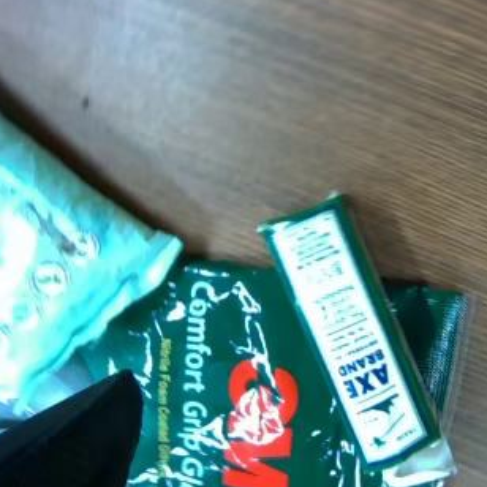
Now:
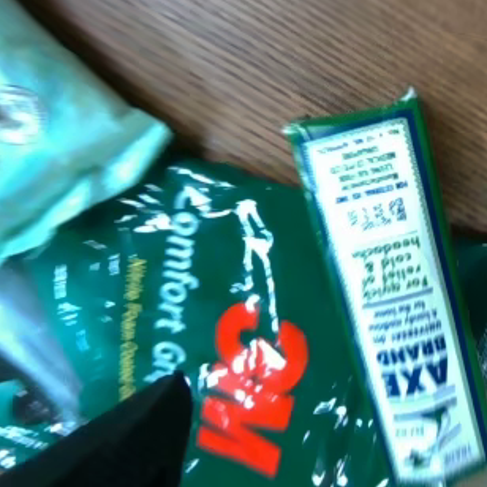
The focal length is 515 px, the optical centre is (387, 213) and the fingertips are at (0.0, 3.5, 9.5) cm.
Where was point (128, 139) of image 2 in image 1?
[155, 253]
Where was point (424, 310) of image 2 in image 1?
[364, 332]
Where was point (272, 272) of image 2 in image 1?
[263, 333]
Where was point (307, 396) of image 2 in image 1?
[302, 425]
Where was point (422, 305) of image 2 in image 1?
[362, 329]
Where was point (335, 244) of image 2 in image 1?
[300, 297]
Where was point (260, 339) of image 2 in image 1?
[259, 385]
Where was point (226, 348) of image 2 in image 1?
[237, 398]
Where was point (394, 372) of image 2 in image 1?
[351, 379]
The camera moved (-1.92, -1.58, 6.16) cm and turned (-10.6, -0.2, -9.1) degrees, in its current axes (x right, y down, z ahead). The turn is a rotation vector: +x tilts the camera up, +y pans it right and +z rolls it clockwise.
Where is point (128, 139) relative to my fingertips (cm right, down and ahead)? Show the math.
In image 1: (155, 253)
Lens distortion: small
With the camera's turn undone = (155, 253) rotated by (10.6, 0.2, 9.1) degrees = (159, 120)
Parallax in x = 159 − 128 = 31 px
Pixels from centre = 159 − 387 = -228 px
Depth = (focal length × move right − pixels from centre × move ahead) ÷ parallax = (515 × (-1.92) − (-228) × 6.16) ÷ 31 = (-988.8 − (-1404.48)) ÷ 31 = 415.68 ÷ 31 = 13.4 cm
Right of the camera = (x − centre x) × depth ÷ focal length = (128 − 387) × 13.4 ÷ 515 = -6.7 cm
Down from the camera = (y − centre y) × depth ÷ focal length = (139 − 213) × 13.4 ÷ 515 = -1.9 cm
From the fingertips = (right, down, depth) − fingertips = (-6.7, -1.9, 13.4) − (0.0, 3.5, 9.5) = (-6.7, -5.4, 3.9) cm
Between the fingers? no
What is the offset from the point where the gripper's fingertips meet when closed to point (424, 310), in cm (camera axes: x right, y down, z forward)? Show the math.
In image 1: (364, 332)
Lens distortion: small
With the camera's turn undone = (364, 332) rotated by (10.6, 0.2, 9.1) degrees = (356, 230)
Parallax in y = 230 − 310 = -80 px
Pixels from centre = 230 − 213 = 17 px
Depth = (focal length × move down − pixels from centre × move ahead) ÷ parallax = (515 × (-1.58) − 17 × 6.16) ÷ (-80) = (-813.7 − 104.72) ÷ (-80) = -918.42 ÷ (-80) = 11.5 cm
Right of the camera = (x − centre x) × depth ÷ focal length = (424 − 387) × 11.5 ÷ 515 = 0.8 cm
Down from the camera = (y − centre y) × depth ÷ focal length = (310 − 213) × 11.5 ÷ 515 = 2.2 cm
From the fingertips = (right, down, depth) − fingertips = (0.8, 2.2, 11.5) − (0.0, 3.5, 9.5) = (0.8, -1.3, 2.0) cm
Between the fingers? no
